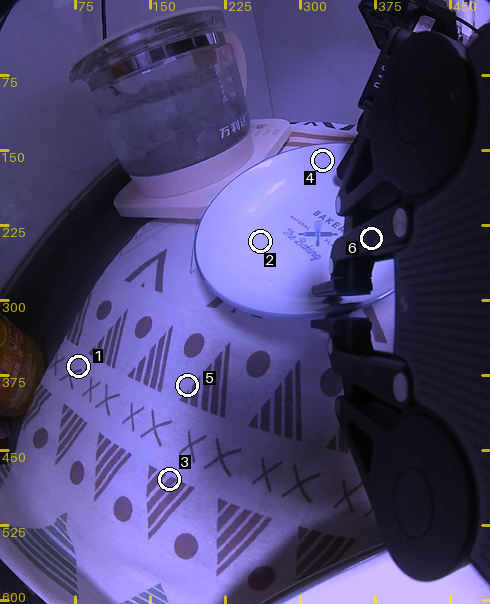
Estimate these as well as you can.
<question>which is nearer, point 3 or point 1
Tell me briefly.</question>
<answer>Should be point 3.</answer>
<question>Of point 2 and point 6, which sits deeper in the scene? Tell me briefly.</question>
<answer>Farther: point 2</answer>
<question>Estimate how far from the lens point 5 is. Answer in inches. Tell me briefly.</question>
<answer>Approximately 6.5 inches.</answer>
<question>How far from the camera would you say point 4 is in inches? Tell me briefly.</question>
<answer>About 8.3 inches from the camera.</answer>
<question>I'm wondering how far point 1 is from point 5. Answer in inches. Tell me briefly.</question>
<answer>Somewhere around 3.8 inches.</answer>
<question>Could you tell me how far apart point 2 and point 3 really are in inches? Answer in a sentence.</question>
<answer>I get 6.6 inches.</answer>
